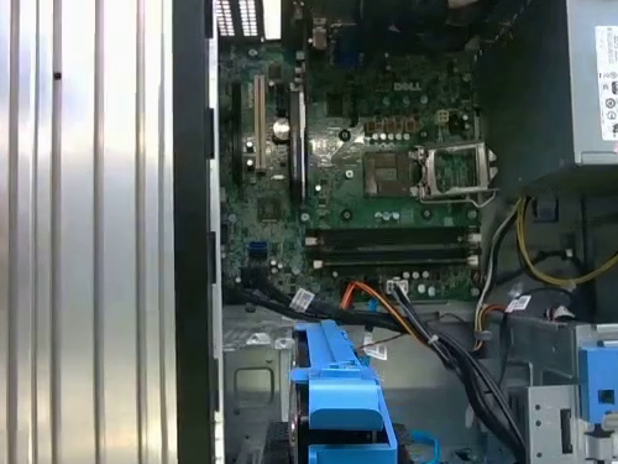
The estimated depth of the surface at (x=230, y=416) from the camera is 0.44 meters.
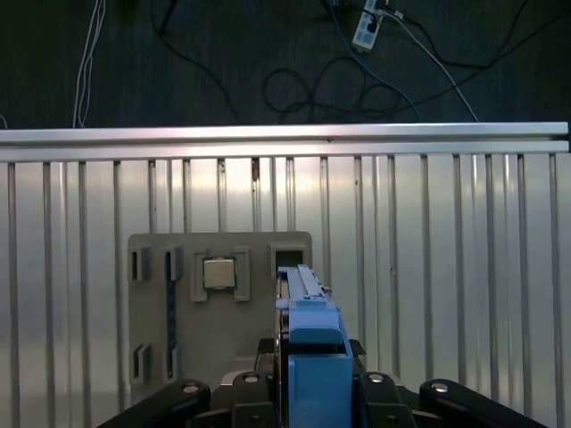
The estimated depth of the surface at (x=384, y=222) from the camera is 0.42 meters.
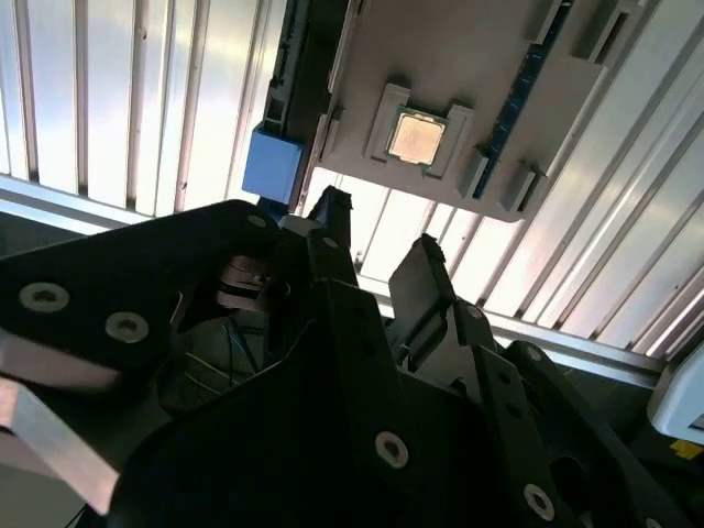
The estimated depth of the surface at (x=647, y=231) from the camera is 0.36 meters.
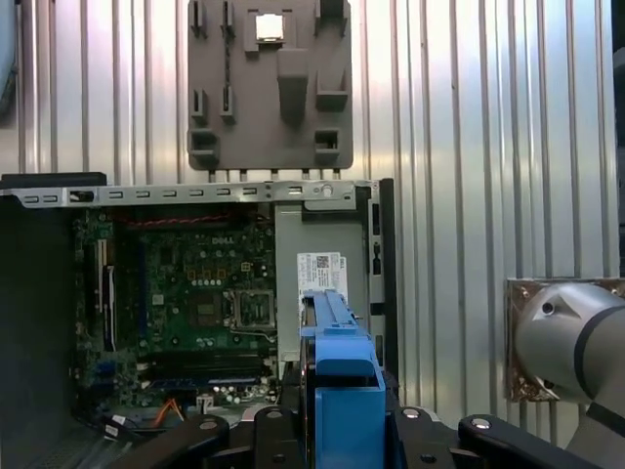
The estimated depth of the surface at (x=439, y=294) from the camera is 0.50 meters.
